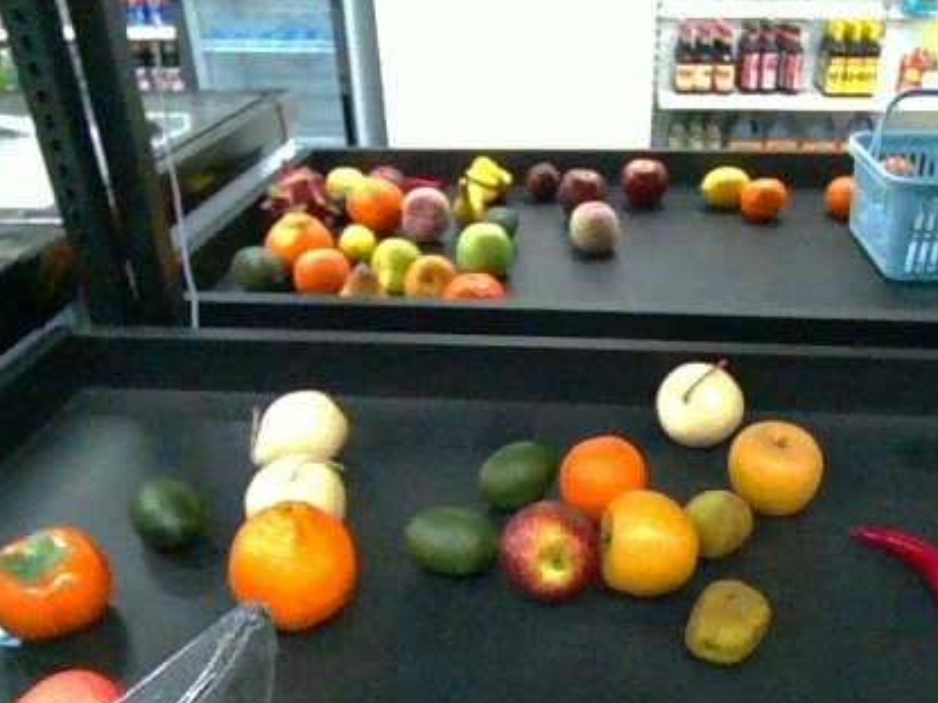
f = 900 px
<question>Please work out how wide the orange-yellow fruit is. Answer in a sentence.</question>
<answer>To grasp the orange-yellow fruit, the gripper must open about 3.1 inches.</answer>
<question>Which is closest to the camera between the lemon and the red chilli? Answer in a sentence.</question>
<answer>Between the lemon and the red chilli, the one more in the foreground is the red chilli.</answer>
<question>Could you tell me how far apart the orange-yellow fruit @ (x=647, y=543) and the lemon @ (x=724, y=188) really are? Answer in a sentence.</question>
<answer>The Euclidean distance from the orange-yellow fruit to the lemon measures 57.8 inches.</answer>
